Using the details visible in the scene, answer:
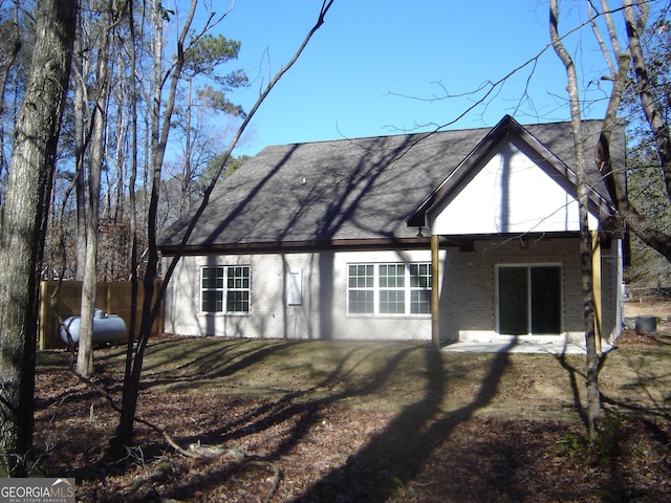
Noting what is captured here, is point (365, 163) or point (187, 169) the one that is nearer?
point (365, 163)

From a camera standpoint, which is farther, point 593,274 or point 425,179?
point 425,179

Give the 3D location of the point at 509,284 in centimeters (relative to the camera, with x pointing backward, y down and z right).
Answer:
(-1664, 88, 460)

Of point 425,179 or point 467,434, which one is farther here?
point 425,179

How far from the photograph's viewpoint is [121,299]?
1942 centimetres

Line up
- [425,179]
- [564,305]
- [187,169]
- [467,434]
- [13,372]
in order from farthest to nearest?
[187,169] → [425,179] → [564,305] → [467,434] → [13,372]

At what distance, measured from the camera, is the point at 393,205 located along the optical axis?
62.1 feet

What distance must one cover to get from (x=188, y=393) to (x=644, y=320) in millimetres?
14607

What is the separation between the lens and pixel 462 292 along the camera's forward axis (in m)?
16.9

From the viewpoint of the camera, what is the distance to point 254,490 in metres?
6.43

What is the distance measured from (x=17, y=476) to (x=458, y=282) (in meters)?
13.0

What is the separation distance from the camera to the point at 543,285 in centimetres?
1633

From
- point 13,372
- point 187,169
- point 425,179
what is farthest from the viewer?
point 187,169

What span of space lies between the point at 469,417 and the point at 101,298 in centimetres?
1285

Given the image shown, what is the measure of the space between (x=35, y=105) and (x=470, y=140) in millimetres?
17418

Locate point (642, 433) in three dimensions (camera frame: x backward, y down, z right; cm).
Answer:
(-819, 237, 400)

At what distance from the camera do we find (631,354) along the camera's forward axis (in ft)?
44.2

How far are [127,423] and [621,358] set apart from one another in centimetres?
1031

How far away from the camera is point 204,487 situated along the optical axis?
641 centimetres

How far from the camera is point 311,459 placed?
7672mm

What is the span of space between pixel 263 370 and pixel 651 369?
26.1 ft

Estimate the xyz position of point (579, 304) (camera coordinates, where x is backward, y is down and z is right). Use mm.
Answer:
(-16000, 1350, 6214)

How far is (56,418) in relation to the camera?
28.7 ft
